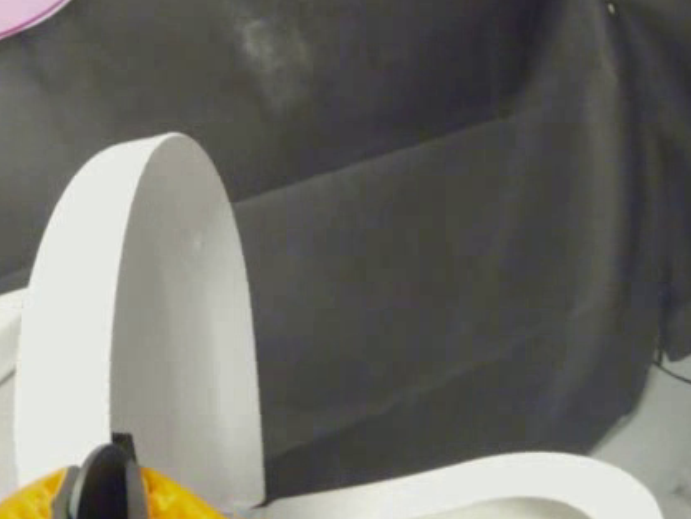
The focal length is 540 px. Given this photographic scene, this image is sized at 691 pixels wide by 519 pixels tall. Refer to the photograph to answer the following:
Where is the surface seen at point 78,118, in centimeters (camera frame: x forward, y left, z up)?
(54.4, 29.2, 19.0)

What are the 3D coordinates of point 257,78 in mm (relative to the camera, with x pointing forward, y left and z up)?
(615, 91, 247)

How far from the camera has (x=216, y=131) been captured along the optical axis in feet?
1.99

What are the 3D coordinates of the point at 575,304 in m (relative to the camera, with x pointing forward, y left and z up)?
(0.877, -0.411, -0.081)

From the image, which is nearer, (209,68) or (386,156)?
(209,68)

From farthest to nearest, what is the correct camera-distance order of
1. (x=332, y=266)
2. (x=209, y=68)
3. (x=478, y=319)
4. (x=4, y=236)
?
(x=478, y=319), (x=332, y=266), (x=209, y=68), (x=4, y=236)

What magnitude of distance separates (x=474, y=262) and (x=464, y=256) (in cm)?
2.2

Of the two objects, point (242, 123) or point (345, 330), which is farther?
point (345, 330)

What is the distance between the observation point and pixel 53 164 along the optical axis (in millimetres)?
541

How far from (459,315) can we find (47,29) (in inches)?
27.15

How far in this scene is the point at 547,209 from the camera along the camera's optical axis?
821mm

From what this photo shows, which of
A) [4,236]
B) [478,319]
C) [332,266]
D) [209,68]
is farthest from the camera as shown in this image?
[478,319]

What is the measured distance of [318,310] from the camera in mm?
686

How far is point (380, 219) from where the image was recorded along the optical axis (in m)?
0.70

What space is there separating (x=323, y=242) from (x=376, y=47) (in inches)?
11.74

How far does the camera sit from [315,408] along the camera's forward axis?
707mm

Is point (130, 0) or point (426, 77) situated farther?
point (426, 77)

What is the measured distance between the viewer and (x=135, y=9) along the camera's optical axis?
54.1 centimetres

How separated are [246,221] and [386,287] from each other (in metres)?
0.21

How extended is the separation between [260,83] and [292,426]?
50.0 cm

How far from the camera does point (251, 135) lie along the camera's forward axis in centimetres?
62.4

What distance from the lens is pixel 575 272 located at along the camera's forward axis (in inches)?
34.08

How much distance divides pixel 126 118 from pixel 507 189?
542mm
